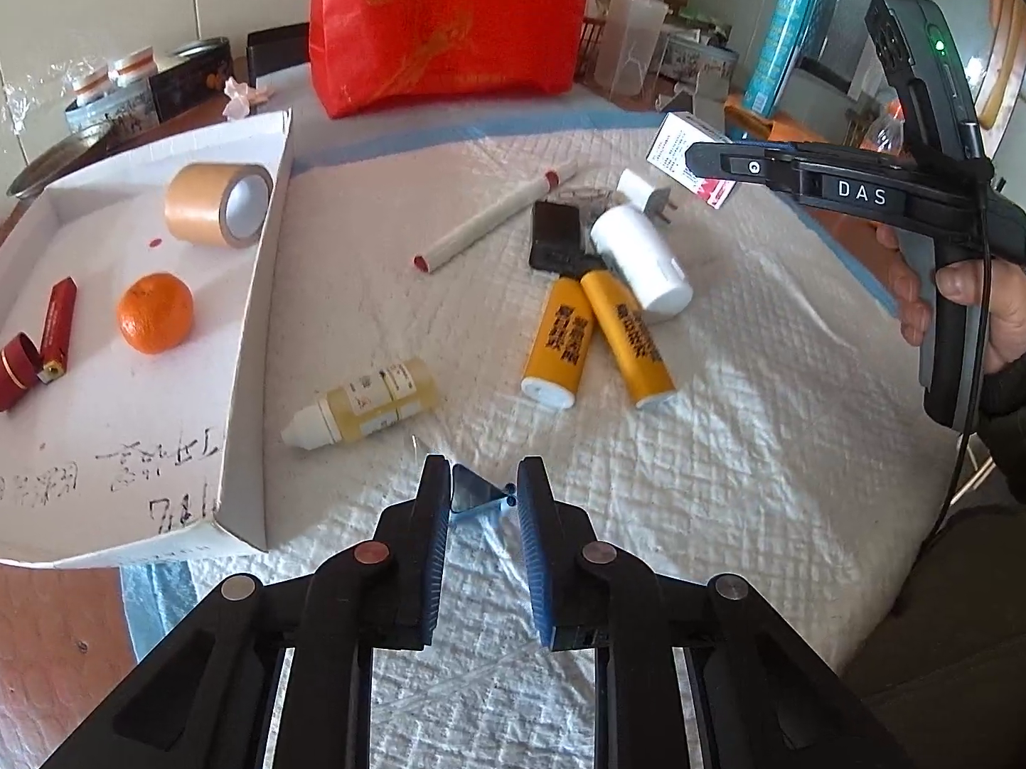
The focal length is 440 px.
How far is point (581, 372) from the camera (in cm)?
18.5
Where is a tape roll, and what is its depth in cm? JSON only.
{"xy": [215, 202], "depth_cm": 18.5}
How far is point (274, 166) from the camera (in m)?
0.283
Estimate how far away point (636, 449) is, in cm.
17.4
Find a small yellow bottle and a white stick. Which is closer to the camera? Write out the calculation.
Small yellow bottle: at (373, 401), depth ≈ 15.7 cm
White stick: at (523, 196), depth ≈ 26.5 cm
Depths: 15.7 < 26.5
Closer: small yellow bottle
